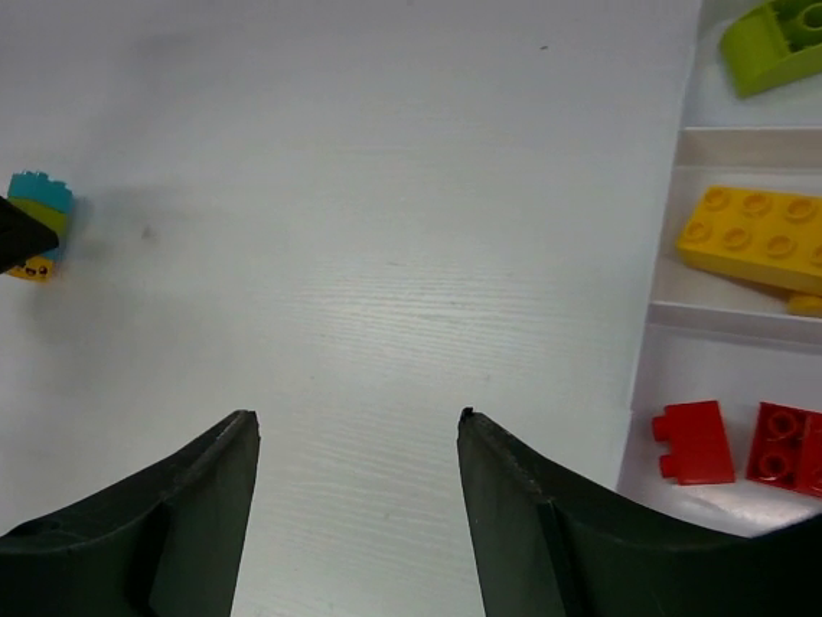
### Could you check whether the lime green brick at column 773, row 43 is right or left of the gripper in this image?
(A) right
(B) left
(A)

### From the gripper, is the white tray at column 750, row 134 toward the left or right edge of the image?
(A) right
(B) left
(A)

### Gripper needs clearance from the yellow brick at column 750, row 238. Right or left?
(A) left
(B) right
(A)

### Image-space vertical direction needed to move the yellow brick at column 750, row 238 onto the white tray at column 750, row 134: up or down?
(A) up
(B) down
(A)

